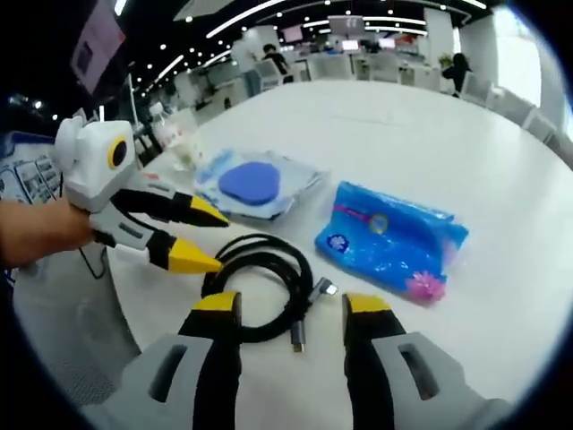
1. Can you tell how far the spot at pixel (354, 179) is from the camera?
24.1 centimeters.
2. Is the spot at pixel (339, 295) less than 8.4 centimeters from the camera? Yes or no?
No.
3. which is nearer, the spot at pixel (415, 300) or the spot at pixel (445, 139)
The spot at pixel (415, 300).
4. Would the spot at pixel (364, 153) be farther from the viewpoint than the spot at pixel (151, 293)? Yes or no?
Yes.
5. Is distance camera to the spot at pixel (137, 298) smaller than 9 centimeters? Yes or no?
No.
